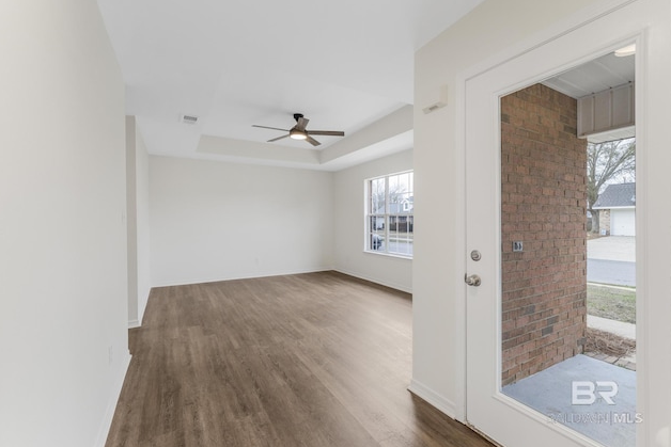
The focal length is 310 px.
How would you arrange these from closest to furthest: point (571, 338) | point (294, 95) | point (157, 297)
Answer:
point (571, 338) → point (294, 95) → point (157, 297)

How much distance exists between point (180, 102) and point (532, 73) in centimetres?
316

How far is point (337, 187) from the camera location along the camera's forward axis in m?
7.56

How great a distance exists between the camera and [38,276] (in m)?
0.99

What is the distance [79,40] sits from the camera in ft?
4.77

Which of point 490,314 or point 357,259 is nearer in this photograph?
point 490,314

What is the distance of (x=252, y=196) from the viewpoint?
6729 mm

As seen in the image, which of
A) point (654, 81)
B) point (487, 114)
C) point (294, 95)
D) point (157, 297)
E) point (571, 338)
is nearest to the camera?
point (654, 81)

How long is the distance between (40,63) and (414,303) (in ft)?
7.65

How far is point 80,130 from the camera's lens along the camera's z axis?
146cm

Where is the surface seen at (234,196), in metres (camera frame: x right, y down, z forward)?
(-2.12, -0.56, 6.54)

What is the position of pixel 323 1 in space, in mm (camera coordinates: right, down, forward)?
(-72, -1313, 1842)

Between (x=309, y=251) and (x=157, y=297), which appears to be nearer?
(x=157, y=297)

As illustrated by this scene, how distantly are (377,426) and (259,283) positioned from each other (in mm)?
4561

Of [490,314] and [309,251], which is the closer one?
[490,314]

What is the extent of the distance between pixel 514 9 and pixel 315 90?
2362 mm

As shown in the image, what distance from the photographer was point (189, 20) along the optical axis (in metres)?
2.00

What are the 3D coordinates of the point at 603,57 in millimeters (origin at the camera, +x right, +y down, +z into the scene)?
(1137, -708, 1320)

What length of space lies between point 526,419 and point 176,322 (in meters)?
3.70

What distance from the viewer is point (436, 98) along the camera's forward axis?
211 cm

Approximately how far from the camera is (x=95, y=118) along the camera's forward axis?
175cm

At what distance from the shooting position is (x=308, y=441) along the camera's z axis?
179 cm

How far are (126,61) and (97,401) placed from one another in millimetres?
2390
